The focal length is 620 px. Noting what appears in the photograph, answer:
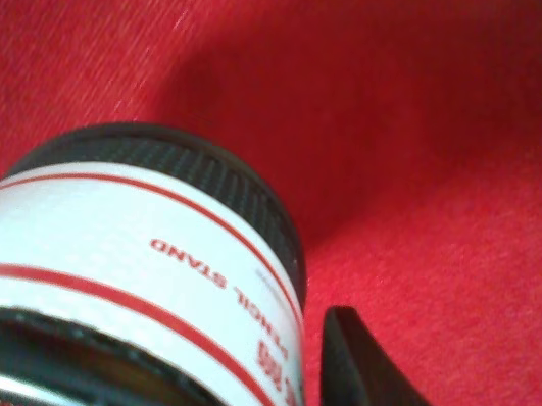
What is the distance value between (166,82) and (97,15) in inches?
1.37

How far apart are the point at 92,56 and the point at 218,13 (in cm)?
5.1

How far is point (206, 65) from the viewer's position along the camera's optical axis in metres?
0.22

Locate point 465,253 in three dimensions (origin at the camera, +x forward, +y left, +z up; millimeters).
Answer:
(221, -69, -18)

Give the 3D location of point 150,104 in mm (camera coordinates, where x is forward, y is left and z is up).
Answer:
(231, 45, 37)

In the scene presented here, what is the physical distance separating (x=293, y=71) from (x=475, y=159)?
0.230 ft

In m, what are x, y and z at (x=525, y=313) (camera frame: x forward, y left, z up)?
(0.222, -0.090, -0.039)

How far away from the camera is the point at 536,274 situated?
0.22 metres

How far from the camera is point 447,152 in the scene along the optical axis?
215mm

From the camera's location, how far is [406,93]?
21.4cm

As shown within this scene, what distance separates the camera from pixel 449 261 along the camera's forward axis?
22.2 cm

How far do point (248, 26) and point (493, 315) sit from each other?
0.14 meters

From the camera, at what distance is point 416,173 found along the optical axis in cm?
21.8

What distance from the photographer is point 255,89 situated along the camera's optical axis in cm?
22.3

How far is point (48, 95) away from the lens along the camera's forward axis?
9.33 inches

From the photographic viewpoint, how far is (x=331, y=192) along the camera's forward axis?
0.735 ft

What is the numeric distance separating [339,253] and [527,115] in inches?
3.14

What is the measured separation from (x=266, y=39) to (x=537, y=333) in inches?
5.57
